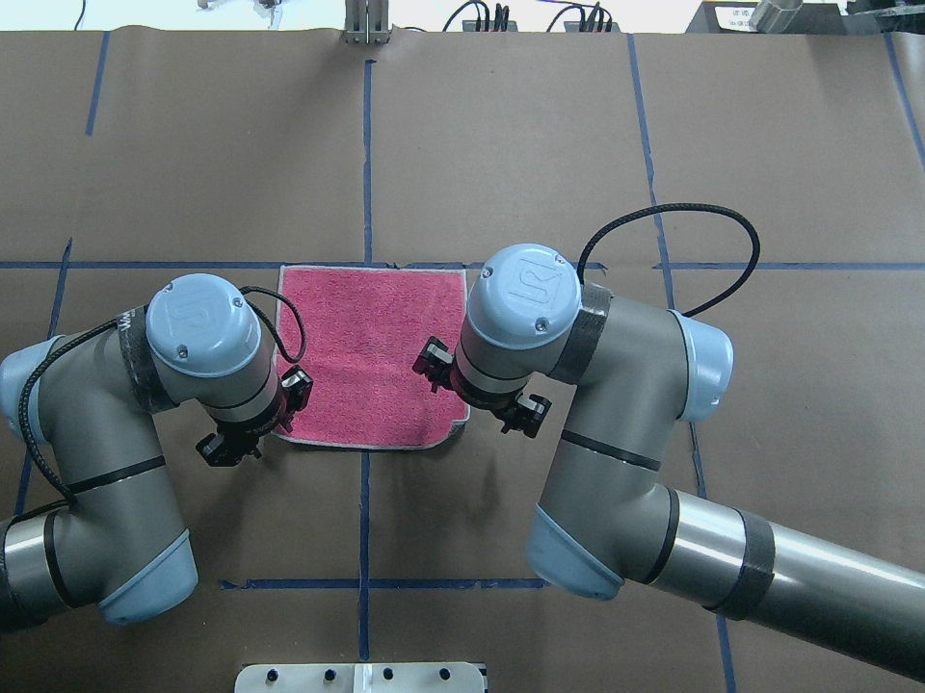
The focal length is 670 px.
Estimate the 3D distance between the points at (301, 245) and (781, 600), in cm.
66.1
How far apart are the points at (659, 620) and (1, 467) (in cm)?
77.5
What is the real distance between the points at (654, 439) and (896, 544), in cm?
52.5
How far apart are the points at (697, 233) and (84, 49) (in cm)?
93.7
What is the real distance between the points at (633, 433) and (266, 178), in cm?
64.6
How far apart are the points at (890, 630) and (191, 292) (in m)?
0.539
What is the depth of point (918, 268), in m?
0.900
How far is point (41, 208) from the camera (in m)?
0.930
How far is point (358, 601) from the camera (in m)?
0.751
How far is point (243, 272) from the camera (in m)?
0.893
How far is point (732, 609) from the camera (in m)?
0.479
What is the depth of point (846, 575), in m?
0.466
